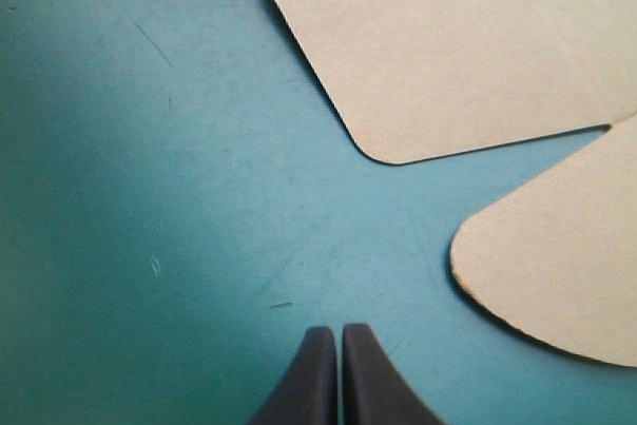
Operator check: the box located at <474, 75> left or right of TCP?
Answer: Right, I think.
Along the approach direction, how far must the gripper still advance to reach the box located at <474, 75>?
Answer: I'd say 13.7 centimetres.
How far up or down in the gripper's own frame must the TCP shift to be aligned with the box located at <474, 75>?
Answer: Go 5.3 centimetres up.
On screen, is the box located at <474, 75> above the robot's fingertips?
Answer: Yes.
